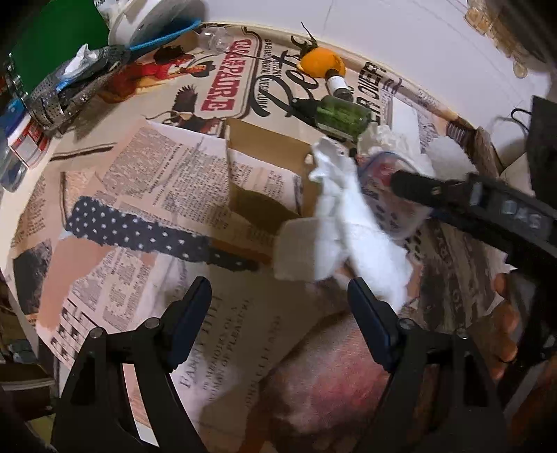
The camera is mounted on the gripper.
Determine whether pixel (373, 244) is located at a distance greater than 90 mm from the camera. Yes
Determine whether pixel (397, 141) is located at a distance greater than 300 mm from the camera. No
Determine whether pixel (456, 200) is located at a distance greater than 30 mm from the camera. Yes
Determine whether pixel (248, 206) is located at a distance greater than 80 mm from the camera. Yes
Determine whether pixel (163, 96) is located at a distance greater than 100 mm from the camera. Yes
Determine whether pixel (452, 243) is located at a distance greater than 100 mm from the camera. Yes
